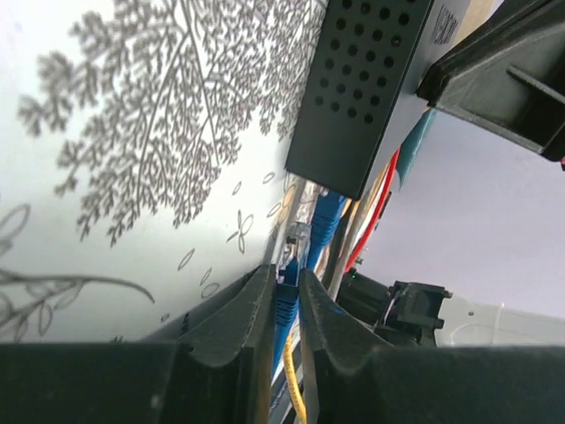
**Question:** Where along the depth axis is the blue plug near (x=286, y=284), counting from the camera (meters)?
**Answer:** 0.142 m

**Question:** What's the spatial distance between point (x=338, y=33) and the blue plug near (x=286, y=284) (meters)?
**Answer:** 0.083 m

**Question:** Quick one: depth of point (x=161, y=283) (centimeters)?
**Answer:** 8.3 cm

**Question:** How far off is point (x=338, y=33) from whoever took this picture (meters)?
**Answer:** 0.103 m

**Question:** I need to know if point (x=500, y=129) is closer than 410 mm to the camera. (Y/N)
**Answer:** Y

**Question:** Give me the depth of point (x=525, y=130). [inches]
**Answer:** 7.3 in

